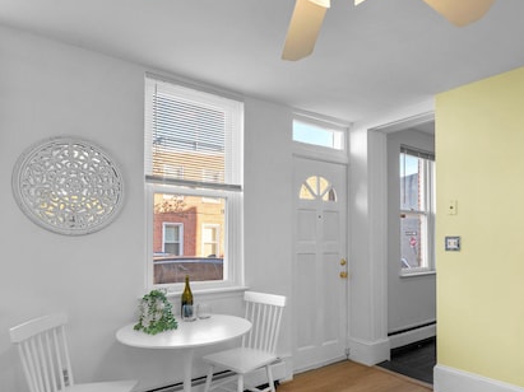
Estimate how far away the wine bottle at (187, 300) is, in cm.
273.2
